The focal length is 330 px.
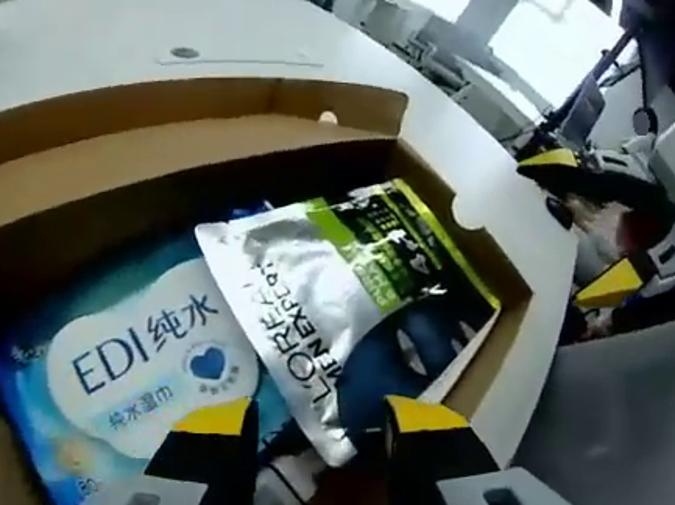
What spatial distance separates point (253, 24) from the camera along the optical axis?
1.769ft

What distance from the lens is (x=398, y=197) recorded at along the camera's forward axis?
22.6 centimetres

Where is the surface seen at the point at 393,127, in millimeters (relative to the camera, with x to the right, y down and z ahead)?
(44, -96, 239)

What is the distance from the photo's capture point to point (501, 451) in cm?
22.0

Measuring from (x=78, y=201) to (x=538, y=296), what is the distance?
0.48 metres

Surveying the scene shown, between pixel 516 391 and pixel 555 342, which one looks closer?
pixel 516 391

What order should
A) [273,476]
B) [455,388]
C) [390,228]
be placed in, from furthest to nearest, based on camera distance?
[390,228] → [455,388] → [273,476]

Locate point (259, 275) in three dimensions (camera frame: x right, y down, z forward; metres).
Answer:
(-0.034, 0.010, 0.143)

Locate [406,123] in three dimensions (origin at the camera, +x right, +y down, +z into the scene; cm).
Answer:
(11.4, -21.1, 50.7)

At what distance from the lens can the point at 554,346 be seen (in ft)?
1.13

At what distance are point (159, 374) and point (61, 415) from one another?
5.3cm

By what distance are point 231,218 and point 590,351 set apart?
42.3 cm

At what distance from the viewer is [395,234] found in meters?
0.20

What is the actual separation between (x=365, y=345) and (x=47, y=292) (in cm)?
15.0

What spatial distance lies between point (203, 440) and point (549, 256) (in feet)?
1.91

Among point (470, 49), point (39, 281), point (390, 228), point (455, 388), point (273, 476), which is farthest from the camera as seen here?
point (470, 49)

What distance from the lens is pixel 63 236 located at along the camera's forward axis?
0.318 ft

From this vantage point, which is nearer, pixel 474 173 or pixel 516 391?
pixel 516 391

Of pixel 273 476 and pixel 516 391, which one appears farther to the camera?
pixel 516 391

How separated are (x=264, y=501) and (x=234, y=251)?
117 mm

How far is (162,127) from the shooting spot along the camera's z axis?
0.23 meters

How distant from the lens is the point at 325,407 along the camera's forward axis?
12.1cm

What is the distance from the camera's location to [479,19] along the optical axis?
3.72 m
